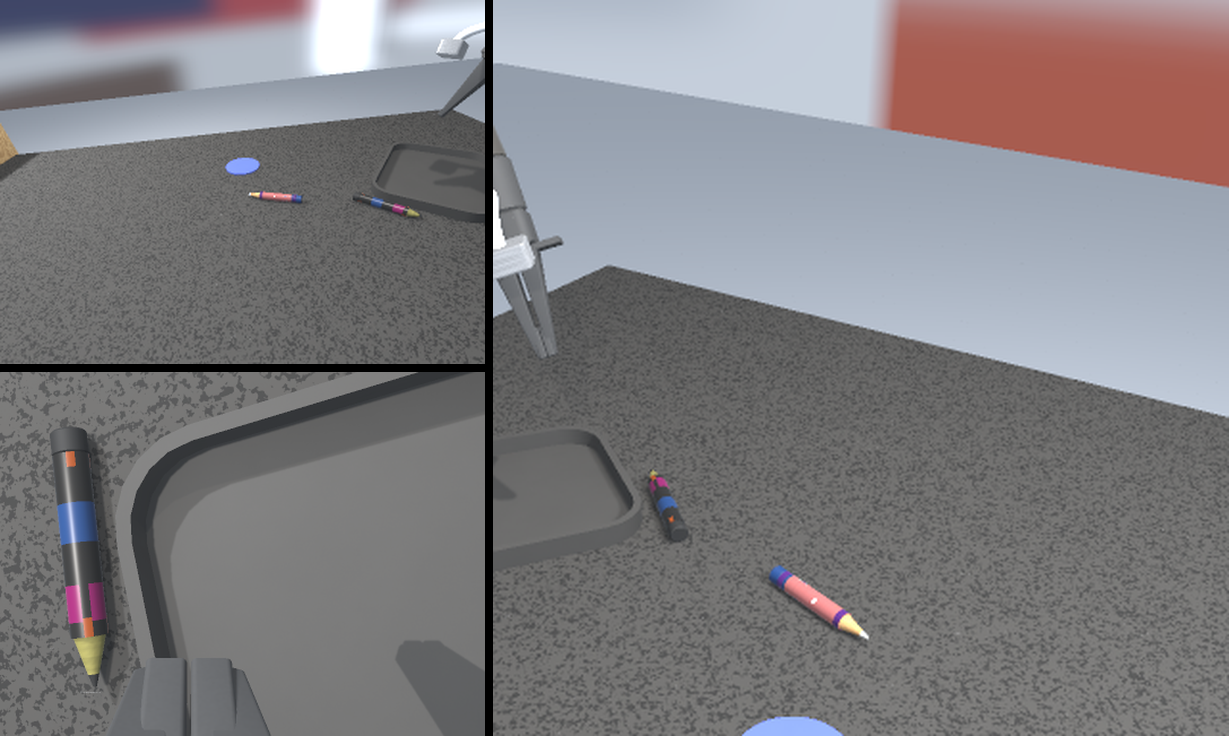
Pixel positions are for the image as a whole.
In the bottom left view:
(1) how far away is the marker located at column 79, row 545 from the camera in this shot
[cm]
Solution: 25.3 cm
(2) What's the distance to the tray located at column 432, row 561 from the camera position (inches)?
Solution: 9.3 in
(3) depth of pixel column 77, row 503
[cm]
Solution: 25.4 cm
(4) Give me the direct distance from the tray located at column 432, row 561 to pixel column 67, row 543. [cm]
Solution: 15.9 cm
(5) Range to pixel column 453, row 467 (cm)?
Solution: 23.4 cm
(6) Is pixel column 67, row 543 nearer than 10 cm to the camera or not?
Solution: no
